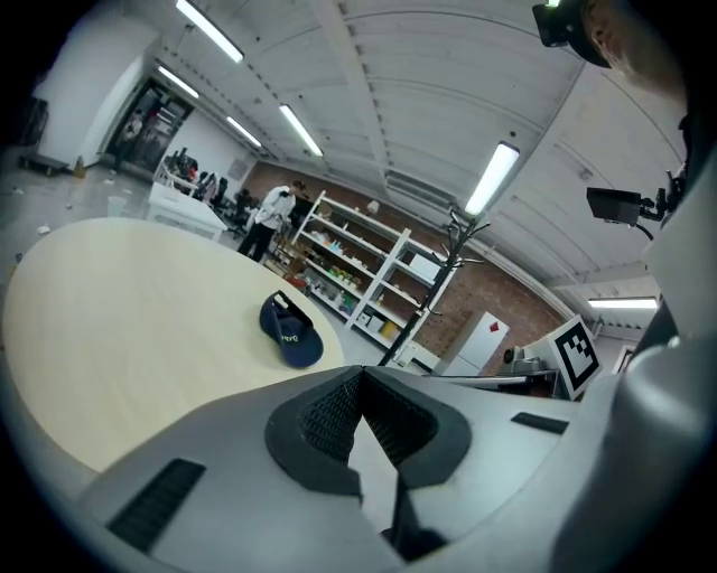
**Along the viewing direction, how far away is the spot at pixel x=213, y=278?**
~45 centimetres.

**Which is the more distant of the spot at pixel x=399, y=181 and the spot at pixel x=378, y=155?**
The spot at pixel x=399, y=181.

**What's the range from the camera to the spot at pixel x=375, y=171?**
~309 centimetres.

